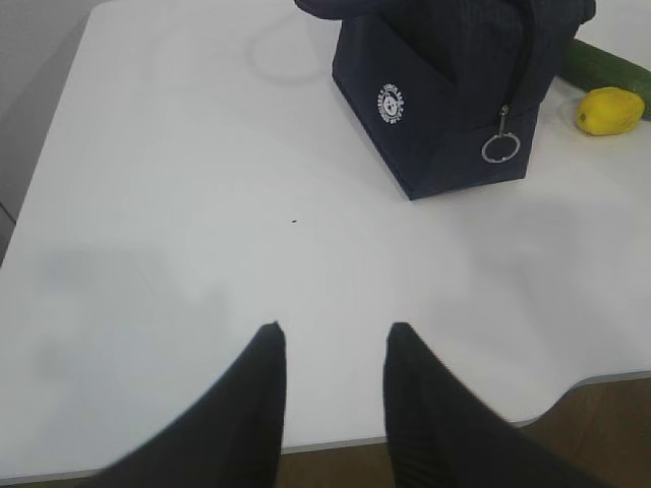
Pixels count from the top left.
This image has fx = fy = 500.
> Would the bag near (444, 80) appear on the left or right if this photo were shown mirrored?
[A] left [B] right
A
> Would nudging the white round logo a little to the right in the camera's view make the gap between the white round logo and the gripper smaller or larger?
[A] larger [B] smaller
A
